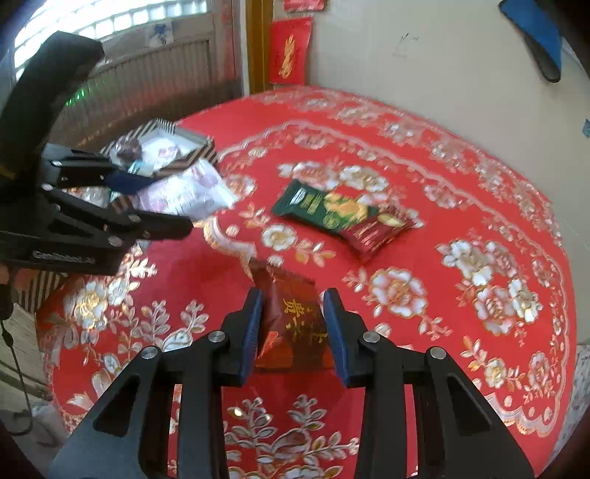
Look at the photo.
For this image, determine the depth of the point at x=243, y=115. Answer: 40.3 centimetres
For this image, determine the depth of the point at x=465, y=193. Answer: 25.6 centimetres
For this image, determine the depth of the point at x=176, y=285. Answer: 16.5 centimetres
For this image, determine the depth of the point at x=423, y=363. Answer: 6.4 centimetres
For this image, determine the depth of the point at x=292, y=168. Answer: 26.8 centimetres
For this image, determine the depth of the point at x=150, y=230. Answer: 11.6 centimetres
